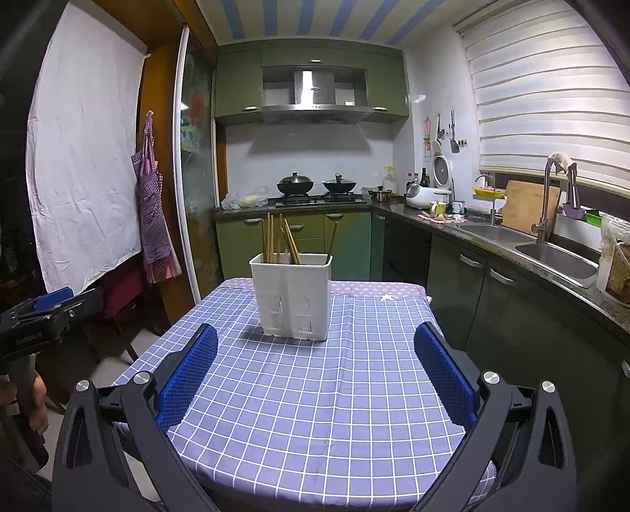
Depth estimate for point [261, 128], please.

~2108 millimeters

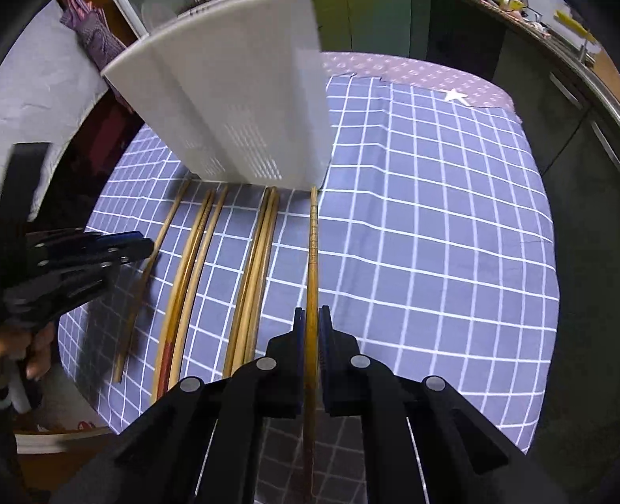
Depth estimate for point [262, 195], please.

~208 millimeters

